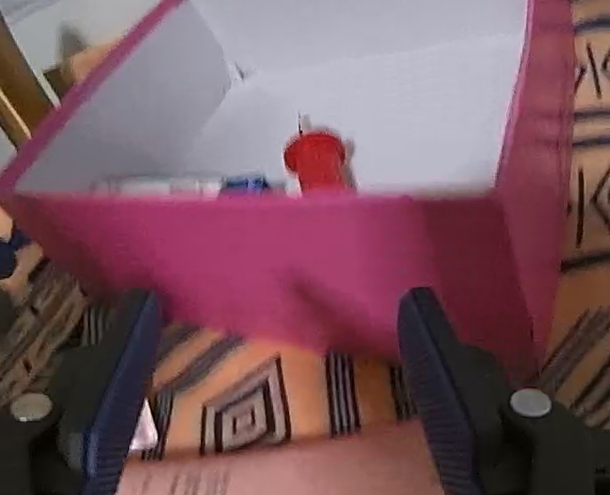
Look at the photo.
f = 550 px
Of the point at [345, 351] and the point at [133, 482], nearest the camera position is the point at [133, 482].
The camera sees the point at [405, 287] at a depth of 17 cm.
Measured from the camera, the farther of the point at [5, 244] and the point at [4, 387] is the point at [4, 387].
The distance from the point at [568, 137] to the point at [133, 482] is 25 cm.
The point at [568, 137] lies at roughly 24 cm from the camera.
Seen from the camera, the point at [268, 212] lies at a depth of 17 cm.
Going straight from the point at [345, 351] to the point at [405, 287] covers 7 cm.
